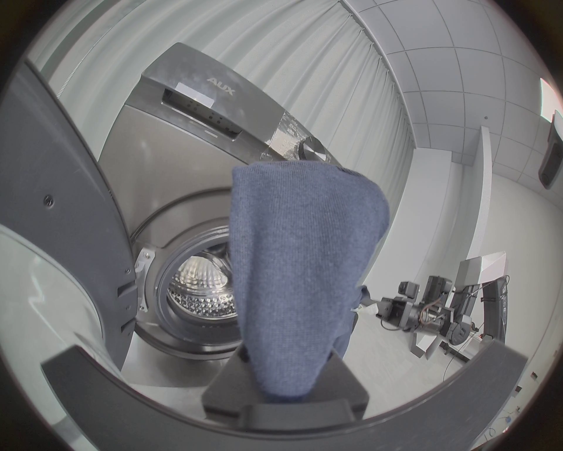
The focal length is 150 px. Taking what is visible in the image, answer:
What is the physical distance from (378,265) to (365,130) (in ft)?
6.48

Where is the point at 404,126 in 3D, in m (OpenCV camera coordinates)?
(1.901, -1.522, 1.659)

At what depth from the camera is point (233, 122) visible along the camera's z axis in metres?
0.18

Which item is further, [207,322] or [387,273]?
[387,273]

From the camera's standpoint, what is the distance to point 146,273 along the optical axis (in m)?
0.19

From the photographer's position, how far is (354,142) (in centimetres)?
111.1

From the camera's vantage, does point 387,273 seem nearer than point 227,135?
No

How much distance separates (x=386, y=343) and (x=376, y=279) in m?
1.16

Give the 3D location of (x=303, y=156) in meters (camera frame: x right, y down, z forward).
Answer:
(0.037, -0.118, 0.247)

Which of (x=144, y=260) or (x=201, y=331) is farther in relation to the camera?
(x=201, y=331)

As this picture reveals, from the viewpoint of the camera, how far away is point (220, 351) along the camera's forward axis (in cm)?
32.2

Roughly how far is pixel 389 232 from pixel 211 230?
269.8 centimetres

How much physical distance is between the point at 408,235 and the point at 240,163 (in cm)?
265.4

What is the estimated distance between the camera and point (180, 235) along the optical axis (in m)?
0.21

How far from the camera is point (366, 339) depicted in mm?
1077

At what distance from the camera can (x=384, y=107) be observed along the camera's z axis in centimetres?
123.9

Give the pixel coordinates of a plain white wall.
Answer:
(429, 223)

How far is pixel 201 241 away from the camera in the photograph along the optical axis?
22.3cm
